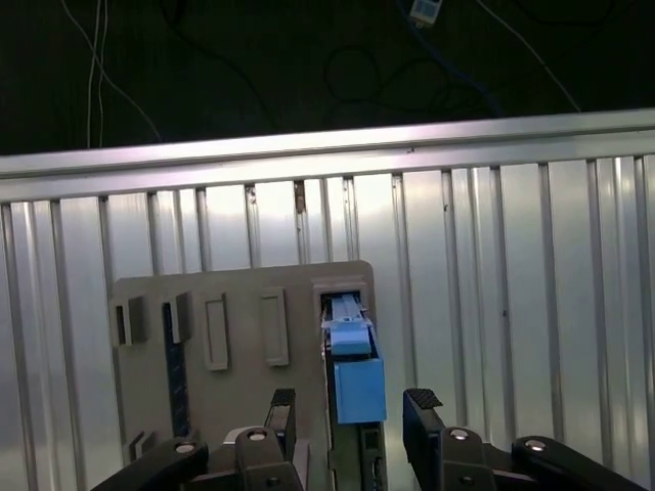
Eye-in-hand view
Which is farther from the spot the photo was taken from, the spot at [637, 213] or the spot at [392, 91]? -> The spot at [392, 91]
how far between the fixture tray at [236, 306] and the spot at [637, 213]
Give it in inches. -> 13.1 inches
Which of the two, the spot at [509, 409] or the spot at [143, 64], is further from the camera? -> The spot at [143, 64]
